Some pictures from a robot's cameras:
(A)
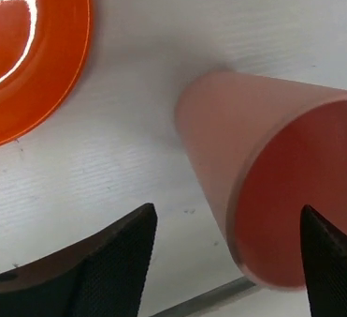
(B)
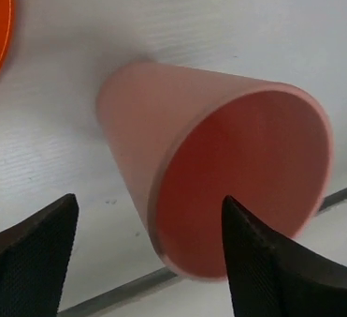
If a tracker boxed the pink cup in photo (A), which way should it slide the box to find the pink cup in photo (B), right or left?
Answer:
left
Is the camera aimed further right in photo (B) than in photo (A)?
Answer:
yes
